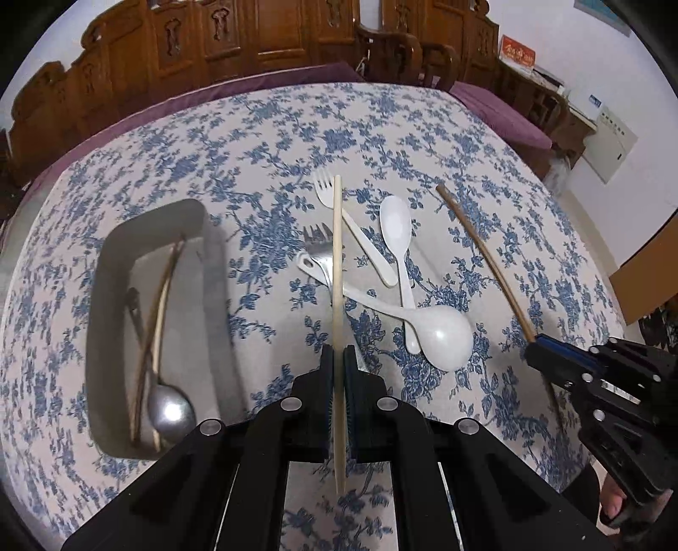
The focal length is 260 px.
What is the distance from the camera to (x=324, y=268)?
224 millimetres

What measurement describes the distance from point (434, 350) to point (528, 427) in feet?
0.445

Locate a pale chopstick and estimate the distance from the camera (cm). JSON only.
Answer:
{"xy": [338, 254], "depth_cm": 15.9}

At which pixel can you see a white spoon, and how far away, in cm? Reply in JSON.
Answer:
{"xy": [396, 237], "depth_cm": 24.1}

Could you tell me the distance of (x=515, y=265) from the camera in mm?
253

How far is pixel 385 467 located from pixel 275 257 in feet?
0.670

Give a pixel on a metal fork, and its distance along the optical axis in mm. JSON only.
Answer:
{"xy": [318, 250], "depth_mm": 229}

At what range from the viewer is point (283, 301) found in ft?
0.714

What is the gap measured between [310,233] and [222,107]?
40.4 centimetres

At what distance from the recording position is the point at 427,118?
1.318 ft

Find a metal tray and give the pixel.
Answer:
(106, 263)

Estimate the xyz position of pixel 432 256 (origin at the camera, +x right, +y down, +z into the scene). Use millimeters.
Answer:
(94, -32, 248)

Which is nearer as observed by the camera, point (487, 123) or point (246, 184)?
point (246, 184)

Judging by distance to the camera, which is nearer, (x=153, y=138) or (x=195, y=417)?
(x=195, y=417)

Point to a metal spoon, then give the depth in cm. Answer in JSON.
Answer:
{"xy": [170, 409], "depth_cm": 16.4}

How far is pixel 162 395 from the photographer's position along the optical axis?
16.7 cm

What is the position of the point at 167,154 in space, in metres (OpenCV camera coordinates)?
(-0.285, -0.224, 0.323)

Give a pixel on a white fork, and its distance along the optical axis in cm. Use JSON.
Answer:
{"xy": [356, 229], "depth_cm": 25.0}

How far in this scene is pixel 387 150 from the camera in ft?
1.085

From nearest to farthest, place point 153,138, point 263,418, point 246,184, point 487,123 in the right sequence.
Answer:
point 263,418
point 246,184
point 153,138
point 487,123

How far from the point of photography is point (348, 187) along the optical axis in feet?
0.937

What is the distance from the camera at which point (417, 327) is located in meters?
0.194

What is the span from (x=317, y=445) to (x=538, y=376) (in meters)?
0.247
